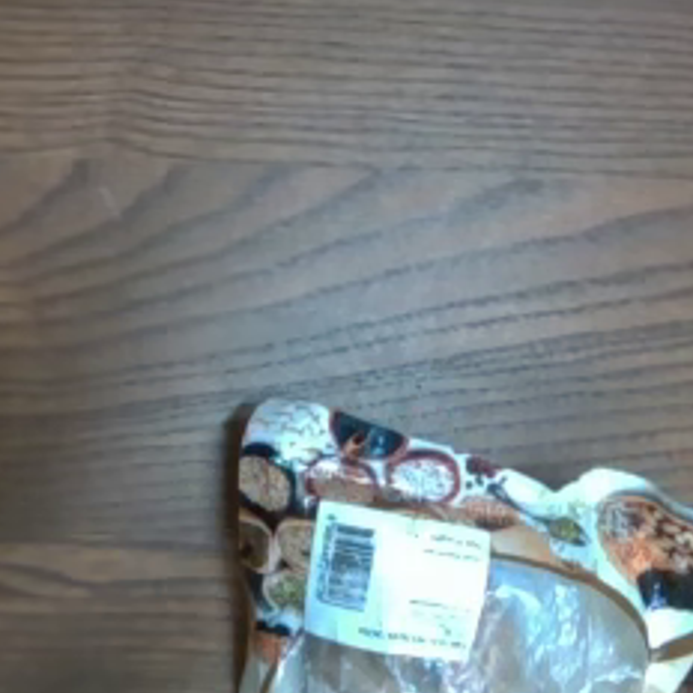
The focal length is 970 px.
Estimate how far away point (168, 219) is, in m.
0.31
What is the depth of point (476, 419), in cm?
31.8
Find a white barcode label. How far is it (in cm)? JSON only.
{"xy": [398, 572], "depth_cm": 27.0}
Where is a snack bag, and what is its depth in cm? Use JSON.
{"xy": [464, 595], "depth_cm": 27.0}
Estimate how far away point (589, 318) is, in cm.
32.0
